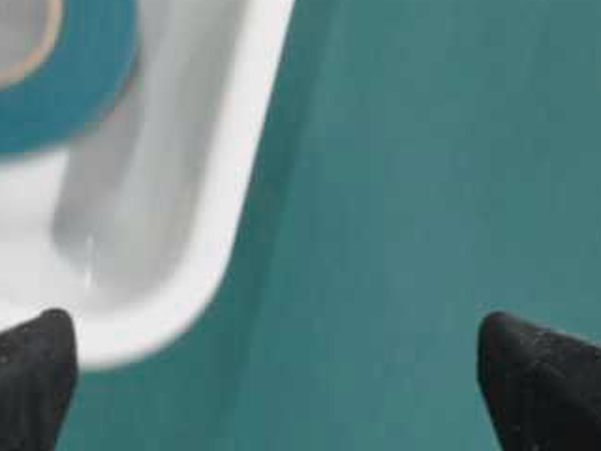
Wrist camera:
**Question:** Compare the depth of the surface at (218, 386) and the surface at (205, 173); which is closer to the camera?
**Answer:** surface at (205, 173)

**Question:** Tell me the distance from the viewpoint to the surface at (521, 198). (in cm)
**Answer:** 30.8

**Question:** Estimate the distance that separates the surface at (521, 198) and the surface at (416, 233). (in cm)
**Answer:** 2.8

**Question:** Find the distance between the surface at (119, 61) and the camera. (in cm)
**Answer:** 27.5

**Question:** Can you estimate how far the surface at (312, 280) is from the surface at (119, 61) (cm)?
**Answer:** 7.1

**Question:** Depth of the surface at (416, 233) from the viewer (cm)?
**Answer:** 30.4

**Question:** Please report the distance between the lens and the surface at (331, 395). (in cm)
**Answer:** 29.8

